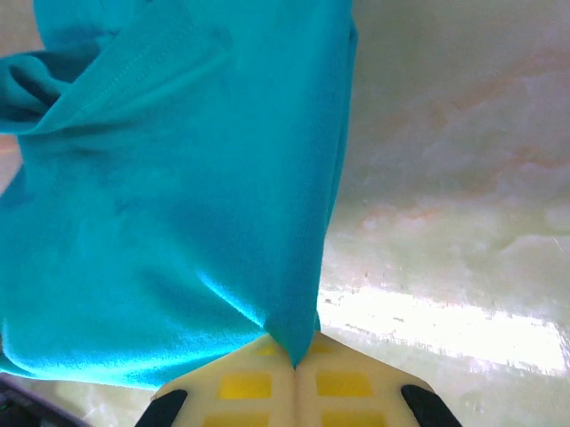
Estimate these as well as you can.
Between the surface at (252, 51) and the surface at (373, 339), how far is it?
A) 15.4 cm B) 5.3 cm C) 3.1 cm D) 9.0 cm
A
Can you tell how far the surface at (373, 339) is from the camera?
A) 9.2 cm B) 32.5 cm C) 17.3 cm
C
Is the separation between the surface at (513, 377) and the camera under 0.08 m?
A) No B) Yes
A
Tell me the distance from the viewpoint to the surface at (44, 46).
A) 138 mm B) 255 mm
B
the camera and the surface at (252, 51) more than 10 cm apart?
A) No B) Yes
B
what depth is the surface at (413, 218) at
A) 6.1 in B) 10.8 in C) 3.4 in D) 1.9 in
A
